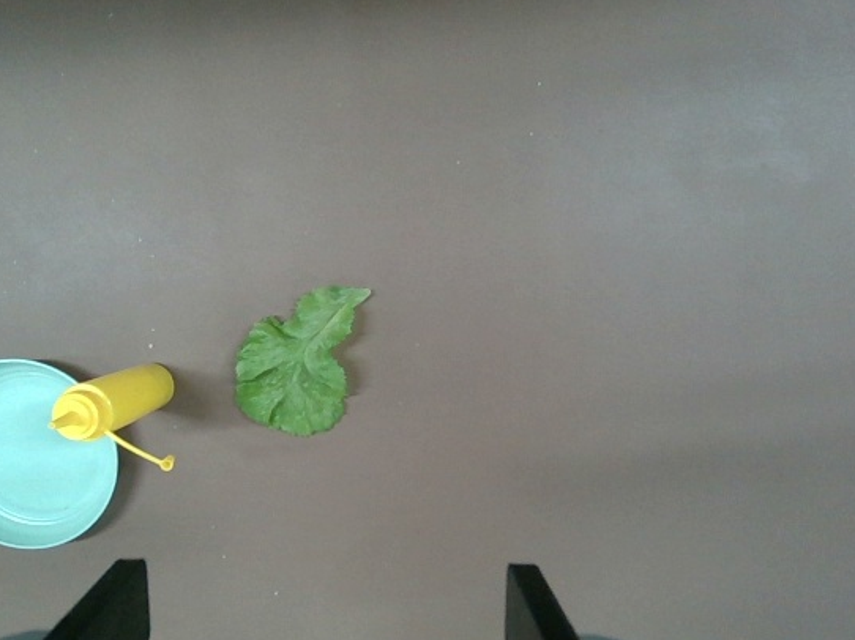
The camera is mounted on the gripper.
Question: Which direction, left or right, in the camera's frame, would you tell someone to slide the yellow squeeze bottle @ column 97, row 407 so it sits level with the gripper side to side?
Answer: right

Question: Hooking the yellow squeeze bottle @ column 97, row 407 and towing it rightward across the picture would take it which way, away from the centre or toward the centre?
Answer: toward the centre

